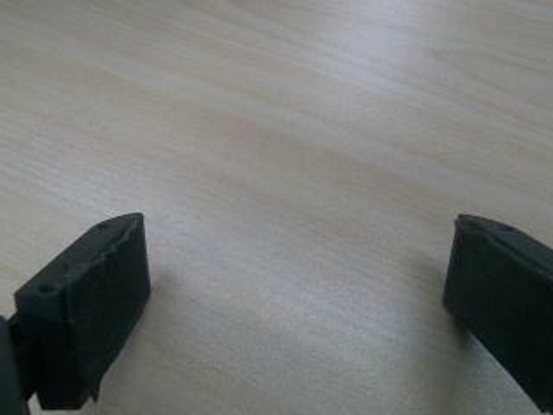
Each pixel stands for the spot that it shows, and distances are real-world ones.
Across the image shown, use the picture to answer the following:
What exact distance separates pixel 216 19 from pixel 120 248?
4.83 inches

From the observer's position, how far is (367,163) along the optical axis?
0.126 m

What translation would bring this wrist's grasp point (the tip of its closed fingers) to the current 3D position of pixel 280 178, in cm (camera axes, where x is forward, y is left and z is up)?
(0.9, 0.3, 1.6)

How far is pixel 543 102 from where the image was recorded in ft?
0.462

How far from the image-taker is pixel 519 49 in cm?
15.5

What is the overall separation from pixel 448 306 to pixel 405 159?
0.049 meters

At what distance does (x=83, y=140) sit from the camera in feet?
0.414

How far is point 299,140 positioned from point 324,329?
6.3 cm

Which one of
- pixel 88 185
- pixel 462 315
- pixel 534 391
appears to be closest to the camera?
pixel 534 391

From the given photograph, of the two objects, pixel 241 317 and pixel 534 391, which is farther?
pixel 241 317

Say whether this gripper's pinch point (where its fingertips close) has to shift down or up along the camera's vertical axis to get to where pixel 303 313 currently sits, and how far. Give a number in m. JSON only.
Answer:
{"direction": "down", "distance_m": 0.022}

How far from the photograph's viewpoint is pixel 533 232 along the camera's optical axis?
0.378 ft

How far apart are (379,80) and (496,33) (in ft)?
0.197

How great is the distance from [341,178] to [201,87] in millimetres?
63

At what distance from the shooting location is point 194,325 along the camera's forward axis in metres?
0.098

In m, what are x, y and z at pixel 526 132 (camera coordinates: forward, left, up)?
(0.134, -0.087, 0.026)

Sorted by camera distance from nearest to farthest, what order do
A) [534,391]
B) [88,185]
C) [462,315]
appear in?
[534,391]
[462,315]
[88,185]

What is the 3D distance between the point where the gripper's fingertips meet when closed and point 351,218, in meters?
0.019

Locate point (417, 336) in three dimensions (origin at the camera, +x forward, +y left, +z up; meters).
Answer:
(0.099, -0.037, -0.034)

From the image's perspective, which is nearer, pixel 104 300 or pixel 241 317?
pixel 104 300

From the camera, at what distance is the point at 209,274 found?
0.346 feet

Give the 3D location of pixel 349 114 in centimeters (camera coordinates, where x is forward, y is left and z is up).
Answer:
(13.5, -2.6, 3.3)

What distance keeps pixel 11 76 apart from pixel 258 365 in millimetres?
140

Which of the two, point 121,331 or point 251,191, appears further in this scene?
point 251,191

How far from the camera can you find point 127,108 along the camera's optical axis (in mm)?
134

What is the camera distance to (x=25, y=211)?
0.370ft

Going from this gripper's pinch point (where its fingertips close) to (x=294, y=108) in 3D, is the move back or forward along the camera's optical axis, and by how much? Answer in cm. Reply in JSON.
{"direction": "forward", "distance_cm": 2.3}
